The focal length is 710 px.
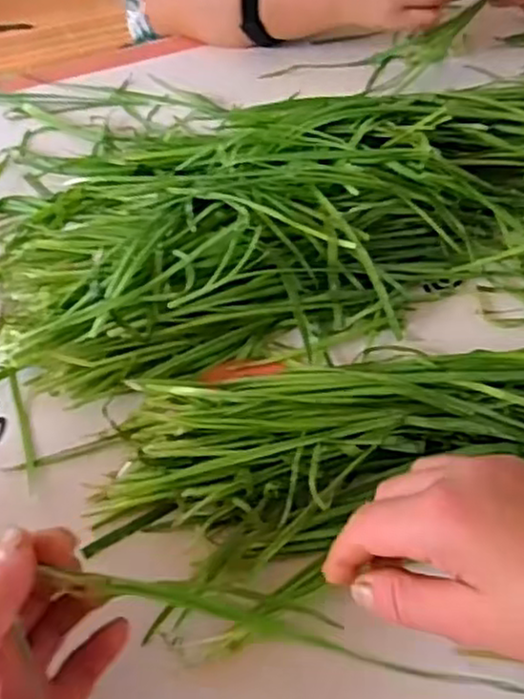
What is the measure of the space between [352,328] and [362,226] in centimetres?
7.2

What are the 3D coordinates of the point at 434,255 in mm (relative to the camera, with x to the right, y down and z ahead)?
(122, -67, 490)

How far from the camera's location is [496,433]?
1.277ft

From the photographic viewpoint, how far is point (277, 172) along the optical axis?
0.510 meters

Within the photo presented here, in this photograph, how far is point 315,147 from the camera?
0.521 metres

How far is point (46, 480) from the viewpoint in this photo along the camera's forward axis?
41.6 centimetres

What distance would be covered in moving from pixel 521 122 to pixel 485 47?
181 millimetres

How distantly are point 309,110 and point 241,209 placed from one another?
4.82 inches

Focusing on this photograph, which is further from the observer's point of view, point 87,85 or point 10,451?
point 87,85

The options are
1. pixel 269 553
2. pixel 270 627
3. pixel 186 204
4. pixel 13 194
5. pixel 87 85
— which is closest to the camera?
pixel 270 627

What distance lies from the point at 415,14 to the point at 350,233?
0.819 feet

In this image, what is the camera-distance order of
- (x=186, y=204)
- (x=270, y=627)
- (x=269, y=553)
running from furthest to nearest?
(x=186, y=204), (x=269, y=553), (x=270, y=627)

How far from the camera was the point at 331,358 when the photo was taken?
1.494 feet

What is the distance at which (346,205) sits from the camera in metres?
0.481

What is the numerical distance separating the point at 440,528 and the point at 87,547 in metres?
0.211

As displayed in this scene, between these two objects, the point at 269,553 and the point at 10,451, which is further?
the point at 10,451

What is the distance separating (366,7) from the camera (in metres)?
0.606

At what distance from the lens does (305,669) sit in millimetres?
340

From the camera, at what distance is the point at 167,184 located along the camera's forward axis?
1.655ft

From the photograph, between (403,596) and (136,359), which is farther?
(136,359)

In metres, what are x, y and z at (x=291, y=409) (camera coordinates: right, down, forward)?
(0.017, 0.033, 0.393)

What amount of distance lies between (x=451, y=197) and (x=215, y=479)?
0.844 ft

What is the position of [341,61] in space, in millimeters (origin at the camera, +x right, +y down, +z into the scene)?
(79, -285, 686)
